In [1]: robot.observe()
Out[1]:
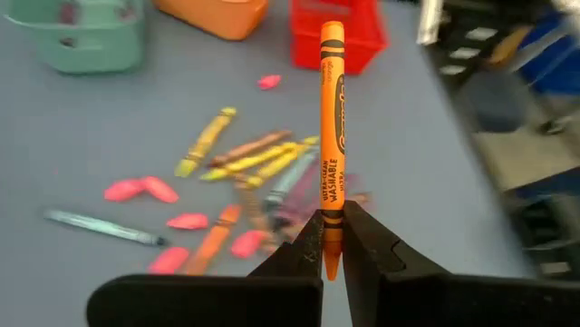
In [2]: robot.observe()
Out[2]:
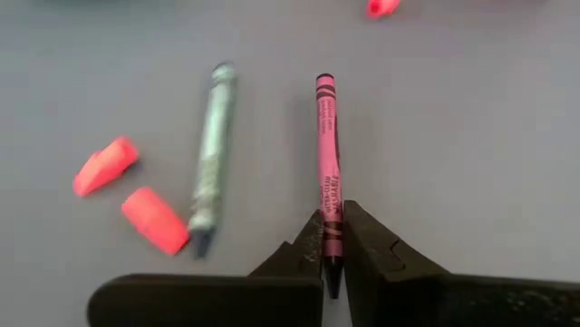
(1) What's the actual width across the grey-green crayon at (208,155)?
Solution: Something like 0.5 inches.
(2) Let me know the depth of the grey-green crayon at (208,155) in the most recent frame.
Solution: The depth is 4.9 inches.
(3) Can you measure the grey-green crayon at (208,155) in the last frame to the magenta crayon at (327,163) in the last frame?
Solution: Just about 2.0 inches.
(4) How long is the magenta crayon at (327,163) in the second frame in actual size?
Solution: I'd say 3.6 inches.
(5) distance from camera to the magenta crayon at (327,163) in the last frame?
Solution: I'd say 4.4 inches.
